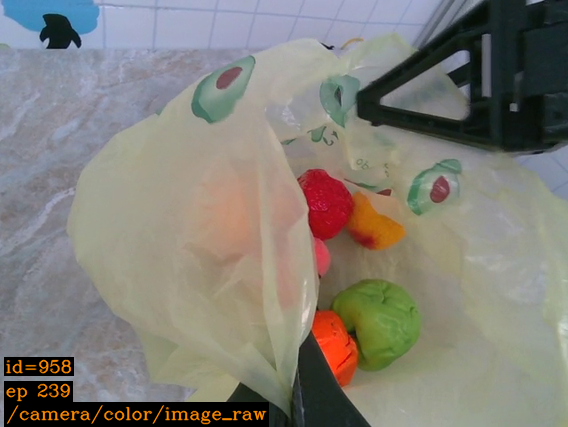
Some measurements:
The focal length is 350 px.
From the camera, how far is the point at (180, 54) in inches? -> About 17.7 in.
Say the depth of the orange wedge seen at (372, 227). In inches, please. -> About 12.5 in.
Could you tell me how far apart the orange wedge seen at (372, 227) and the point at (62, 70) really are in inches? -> About 14.5 in.
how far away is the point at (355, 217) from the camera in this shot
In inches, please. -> About 12.7 in.
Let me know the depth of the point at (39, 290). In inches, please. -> About 10.1 in.
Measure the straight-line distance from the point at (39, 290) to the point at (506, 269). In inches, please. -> About 12.6 in.
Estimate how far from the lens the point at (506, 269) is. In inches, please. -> About 8.1 in.
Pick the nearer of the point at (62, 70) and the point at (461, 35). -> The point at (461, 35).
